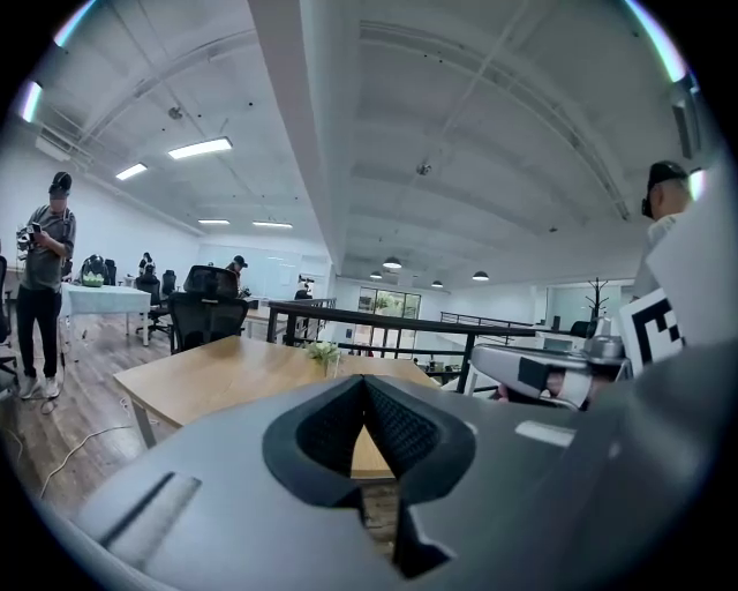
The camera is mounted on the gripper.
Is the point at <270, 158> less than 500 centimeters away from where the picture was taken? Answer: yes
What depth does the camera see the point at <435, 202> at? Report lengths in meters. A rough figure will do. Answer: roughly 3.85 meters
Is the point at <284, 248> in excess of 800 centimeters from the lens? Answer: no
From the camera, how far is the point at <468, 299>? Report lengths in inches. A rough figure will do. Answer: roughly 262 inches
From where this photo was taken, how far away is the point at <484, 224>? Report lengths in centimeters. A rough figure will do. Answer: roughly 426 centimeters
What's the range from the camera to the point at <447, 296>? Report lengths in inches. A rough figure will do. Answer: roughly 284 inches
